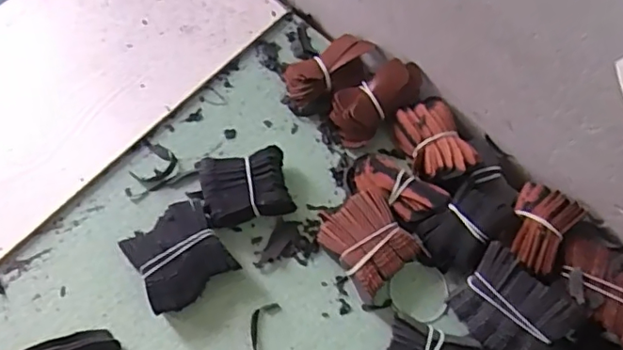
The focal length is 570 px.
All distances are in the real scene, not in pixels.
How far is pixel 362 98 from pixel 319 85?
42 millimetres

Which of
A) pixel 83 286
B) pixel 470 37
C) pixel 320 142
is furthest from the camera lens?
pixel 320 142

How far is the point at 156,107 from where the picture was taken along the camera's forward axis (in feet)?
1.788

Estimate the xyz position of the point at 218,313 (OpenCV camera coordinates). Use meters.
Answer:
(-0.079, 0.118, 0.482)

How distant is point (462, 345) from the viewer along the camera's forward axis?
17.60 inches

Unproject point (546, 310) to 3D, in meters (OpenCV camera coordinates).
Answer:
(0.180, 0.104, 0.436)

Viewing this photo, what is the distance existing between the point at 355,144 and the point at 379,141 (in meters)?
0.025

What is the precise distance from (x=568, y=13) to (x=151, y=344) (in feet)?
1.312

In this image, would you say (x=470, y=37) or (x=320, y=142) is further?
(x=320, y=142)

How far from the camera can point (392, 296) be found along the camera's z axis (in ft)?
1.591

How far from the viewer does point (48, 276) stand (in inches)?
19.37

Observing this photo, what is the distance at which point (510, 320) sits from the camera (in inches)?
17.53

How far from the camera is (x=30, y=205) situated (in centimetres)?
51.0

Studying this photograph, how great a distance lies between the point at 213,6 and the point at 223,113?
0.120m

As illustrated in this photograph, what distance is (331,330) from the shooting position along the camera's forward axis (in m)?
0.479

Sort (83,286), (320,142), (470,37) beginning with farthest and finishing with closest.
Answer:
(320,142) > (83,286) > (470,37)

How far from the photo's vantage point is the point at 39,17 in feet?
1.912

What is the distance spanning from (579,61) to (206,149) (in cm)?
32.7

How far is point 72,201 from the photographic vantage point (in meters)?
0.514

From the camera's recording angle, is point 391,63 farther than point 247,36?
No

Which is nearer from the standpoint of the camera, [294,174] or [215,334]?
[215,334]

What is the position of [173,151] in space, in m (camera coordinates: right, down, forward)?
(-0.131, -0.023, 0.539)

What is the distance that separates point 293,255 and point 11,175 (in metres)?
0.269
